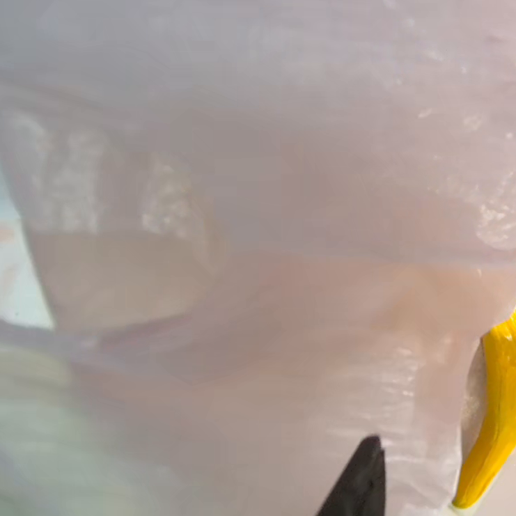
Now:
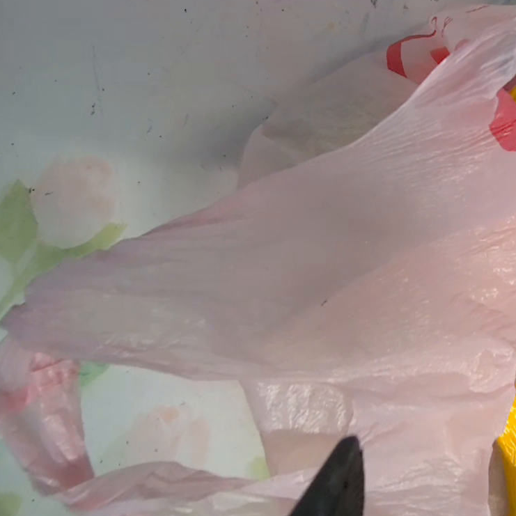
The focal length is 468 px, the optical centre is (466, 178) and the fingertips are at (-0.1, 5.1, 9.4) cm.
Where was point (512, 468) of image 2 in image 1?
[498, 347]
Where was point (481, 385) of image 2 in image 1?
[498, 233]
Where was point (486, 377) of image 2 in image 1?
[510, 220]
